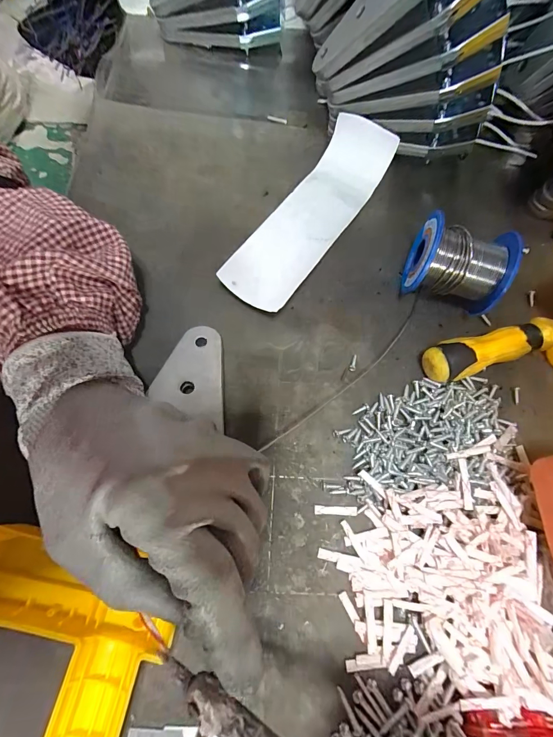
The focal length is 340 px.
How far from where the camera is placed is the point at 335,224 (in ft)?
0.966

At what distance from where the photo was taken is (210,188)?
0.309 m

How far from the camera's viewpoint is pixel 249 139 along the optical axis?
325mm

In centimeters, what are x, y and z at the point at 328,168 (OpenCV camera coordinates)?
(5.1, -19.6, 32.0)

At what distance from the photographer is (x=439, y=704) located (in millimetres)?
196

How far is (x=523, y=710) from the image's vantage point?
7.41 inches

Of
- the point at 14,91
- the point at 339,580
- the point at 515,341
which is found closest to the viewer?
the point at 339,580

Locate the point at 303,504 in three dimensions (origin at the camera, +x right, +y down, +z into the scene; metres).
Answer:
(0.018, 0.091, 0.229)

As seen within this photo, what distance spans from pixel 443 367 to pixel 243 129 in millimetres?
297

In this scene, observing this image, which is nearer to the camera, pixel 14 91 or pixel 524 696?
pixel 524 696

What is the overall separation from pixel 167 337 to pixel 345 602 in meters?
0.219

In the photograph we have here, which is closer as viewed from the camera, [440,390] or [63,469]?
[63,469]

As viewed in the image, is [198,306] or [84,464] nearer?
[84,464]

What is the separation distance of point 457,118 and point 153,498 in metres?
0.373

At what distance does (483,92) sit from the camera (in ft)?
0.875

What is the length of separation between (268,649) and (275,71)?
53.4cm

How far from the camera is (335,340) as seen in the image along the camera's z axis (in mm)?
268

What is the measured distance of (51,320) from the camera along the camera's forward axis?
0.609 feet

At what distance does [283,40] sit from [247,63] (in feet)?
0.163

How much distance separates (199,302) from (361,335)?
13.6cm

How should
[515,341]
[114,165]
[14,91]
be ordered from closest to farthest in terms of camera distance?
[515,341] → [114,165] → [14,91]

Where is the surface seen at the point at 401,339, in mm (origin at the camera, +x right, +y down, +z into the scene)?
(102, -24, 270)

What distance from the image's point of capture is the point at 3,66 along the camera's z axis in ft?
3.695
